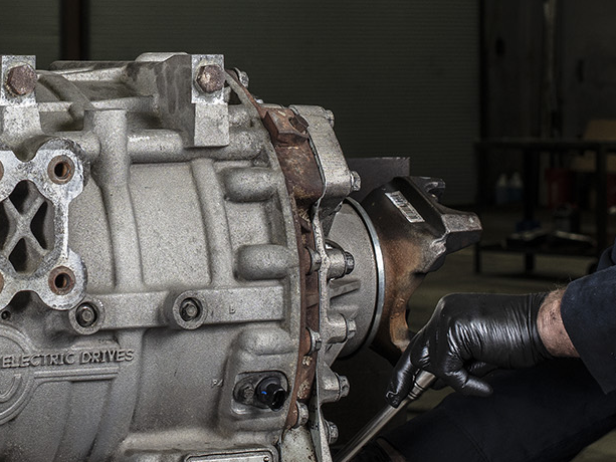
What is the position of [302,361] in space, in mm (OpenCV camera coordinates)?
(-5, 113, 1512)

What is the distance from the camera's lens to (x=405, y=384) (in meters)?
1.64

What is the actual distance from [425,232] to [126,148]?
35cm

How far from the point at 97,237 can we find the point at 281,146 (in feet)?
0.64

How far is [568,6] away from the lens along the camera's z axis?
11447 millimetres

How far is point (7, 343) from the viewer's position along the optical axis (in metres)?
1.40

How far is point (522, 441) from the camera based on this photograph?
183 cm

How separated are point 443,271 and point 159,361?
763 centimetres

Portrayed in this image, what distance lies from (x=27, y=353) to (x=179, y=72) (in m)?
0.27

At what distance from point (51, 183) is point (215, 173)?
0.18 m

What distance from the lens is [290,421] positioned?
1.54 meters

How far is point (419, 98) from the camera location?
1178 cm

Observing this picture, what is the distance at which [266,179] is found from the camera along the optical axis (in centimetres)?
148

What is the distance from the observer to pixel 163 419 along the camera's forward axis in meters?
1.49

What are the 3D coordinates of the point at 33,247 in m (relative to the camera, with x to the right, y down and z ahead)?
(-0.22, 0.01, 1.37)

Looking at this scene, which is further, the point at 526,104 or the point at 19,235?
the point at 526,104

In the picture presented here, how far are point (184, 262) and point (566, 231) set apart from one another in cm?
803

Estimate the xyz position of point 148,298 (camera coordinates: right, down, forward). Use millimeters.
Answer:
(-130, 55, 1418)

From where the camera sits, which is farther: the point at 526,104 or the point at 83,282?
the point at 526,104

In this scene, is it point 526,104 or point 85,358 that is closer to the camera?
point 85,358

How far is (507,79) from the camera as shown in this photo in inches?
471
